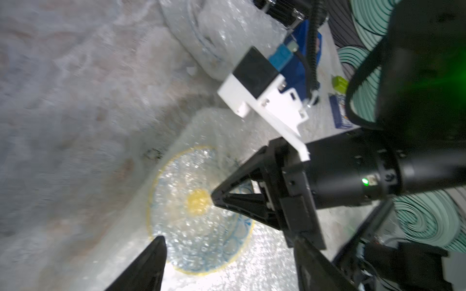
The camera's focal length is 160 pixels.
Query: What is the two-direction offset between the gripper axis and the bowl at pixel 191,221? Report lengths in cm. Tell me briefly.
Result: Go 4.1 cm to the left and 5.7 cm down.
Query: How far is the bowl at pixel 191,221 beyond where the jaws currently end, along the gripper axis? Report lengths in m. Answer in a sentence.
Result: Moving straight along its axis, the tool tip reaches the level of the bowl at pixel 191,221 after 0.059 m.
